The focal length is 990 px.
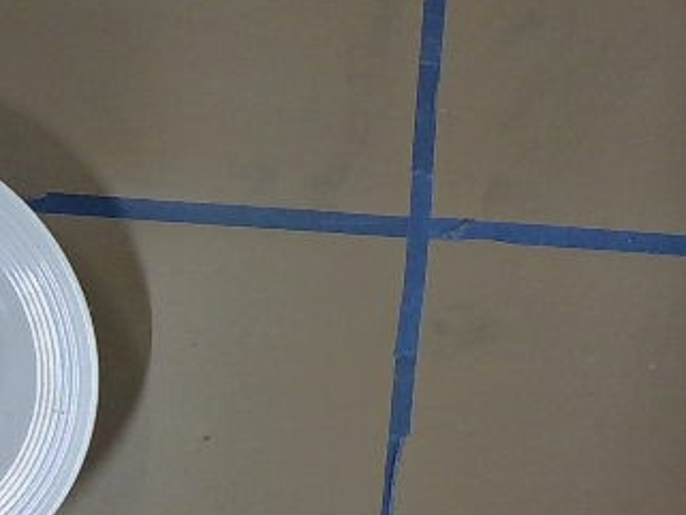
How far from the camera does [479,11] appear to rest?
450mm

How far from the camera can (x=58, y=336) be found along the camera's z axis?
0.447m

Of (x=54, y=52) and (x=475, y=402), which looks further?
(x=475, y=402)

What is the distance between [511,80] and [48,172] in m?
0.219

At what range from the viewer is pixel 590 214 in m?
0.469

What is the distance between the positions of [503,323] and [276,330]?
108 mm

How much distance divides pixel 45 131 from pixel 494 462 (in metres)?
0.266

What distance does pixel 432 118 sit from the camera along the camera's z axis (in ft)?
1.506

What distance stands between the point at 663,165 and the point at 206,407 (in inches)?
9.66

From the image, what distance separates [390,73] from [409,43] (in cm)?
1.6

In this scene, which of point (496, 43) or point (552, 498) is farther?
point (552, 498)

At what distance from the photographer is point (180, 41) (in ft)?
1.478

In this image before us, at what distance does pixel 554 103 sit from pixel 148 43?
0.189m

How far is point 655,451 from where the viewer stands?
490 millimetres

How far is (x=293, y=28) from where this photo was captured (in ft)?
1.477

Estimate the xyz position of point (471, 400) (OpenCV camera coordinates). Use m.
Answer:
(0.062, 0.069, 0.484)

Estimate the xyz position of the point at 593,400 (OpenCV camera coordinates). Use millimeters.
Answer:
(121, 69, 485)

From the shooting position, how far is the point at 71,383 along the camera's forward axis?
451mm

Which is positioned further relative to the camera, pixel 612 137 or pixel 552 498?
pixel 552 498

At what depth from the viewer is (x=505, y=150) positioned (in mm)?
462

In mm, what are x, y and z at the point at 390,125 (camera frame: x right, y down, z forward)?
(22, -62, 459)
